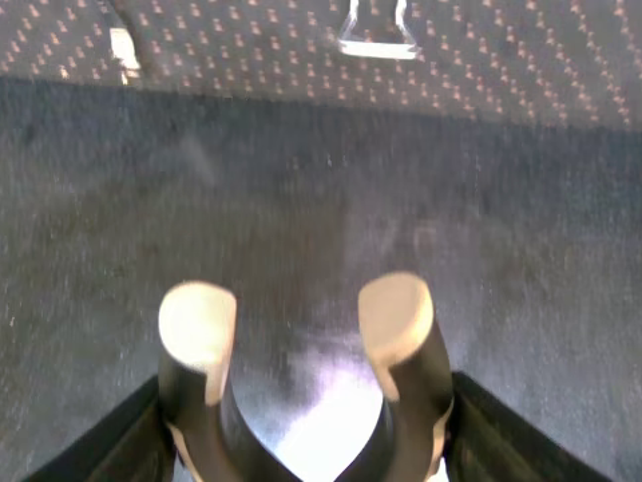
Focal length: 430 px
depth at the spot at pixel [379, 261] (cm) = 34.1
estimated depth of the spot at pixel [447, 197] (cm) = 35.5
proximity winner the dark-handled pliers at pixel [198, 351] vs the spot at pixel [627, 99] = dark-handled pliers at pixel [198, 351]
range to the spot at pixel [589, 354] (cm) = 33.6
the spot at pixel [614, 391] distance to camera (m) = 0.331
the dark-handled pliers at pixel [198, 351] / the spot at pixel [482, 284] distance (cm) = 30.7
